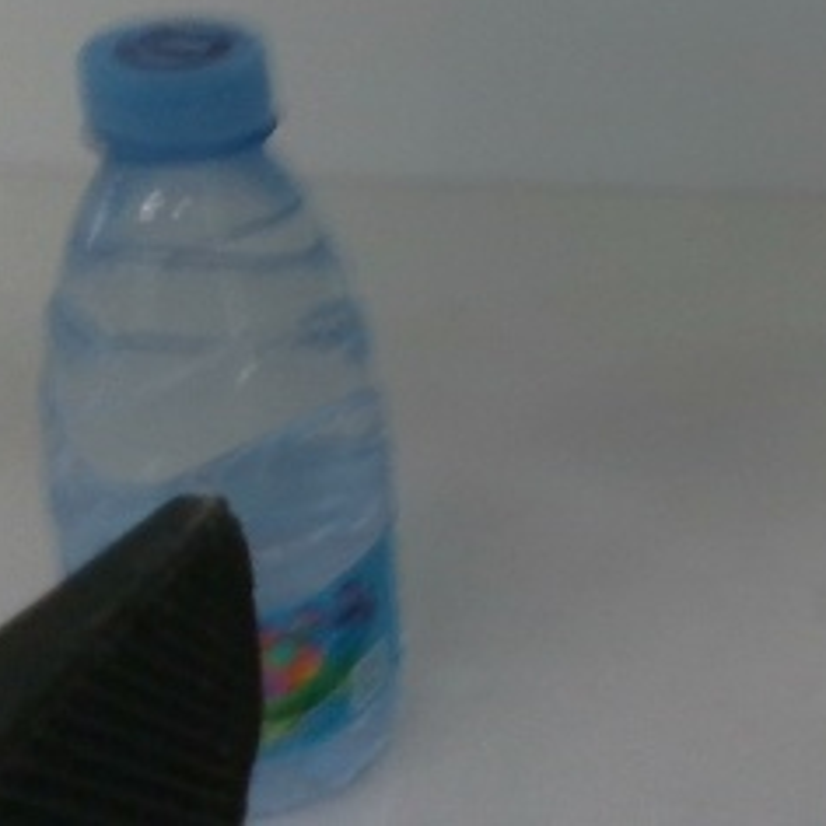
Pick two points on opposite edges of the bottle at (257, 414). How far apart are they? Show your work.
Real size ≈ 5.9 cm
Edges: (46, 432), (378, 405)
Size in pixels = √((378 - 46)² + (432 - 405)²) = 333 px
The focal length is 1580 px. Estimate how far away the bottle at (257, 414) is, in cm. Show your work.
Distance = focal length · real size / size in pixels = 1580 · 5.9 / 333 = 28.0 cm
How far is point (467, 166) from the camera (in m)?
0.592
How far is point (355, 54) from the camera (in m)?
0.571
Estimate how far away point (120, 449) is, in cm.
27.6
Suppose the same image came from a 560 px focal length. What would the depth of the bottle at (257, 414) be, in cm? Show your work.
Distance = focal length · real size / size in pixels = 560 · 5.9 / 333 = 9.9 cm
